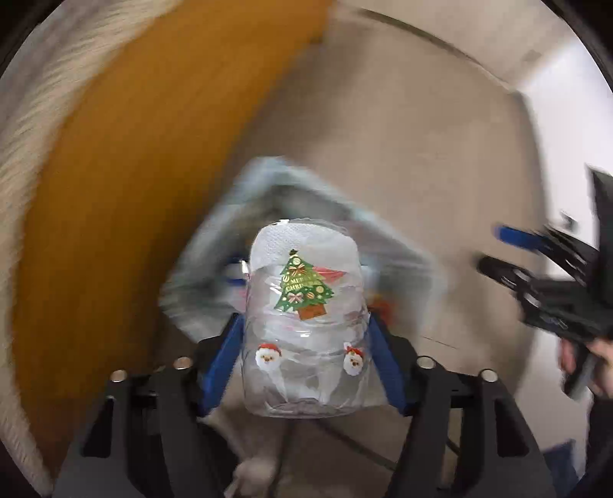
**The spot at pixel <216, 166> is less than 50 cm from camera, true? Return a boolean.**
True

**How far from the camera would you say the spot at pixel <457, 239> is (cm)? Number only.**
45.3

**What distance is the spot at pixel <423, 148> from the camera at (cm)? Number only.**
46.8

**Does the spot at pixel <419, 282> appear deeper in the image than the spot at pixel <471, 371>? Return a boolean.**
False

**Please estimate how far the spot at pixel <419, 282> lies from the spot at pixel <424, 200>. Answer in cm. Number only.**
26.9

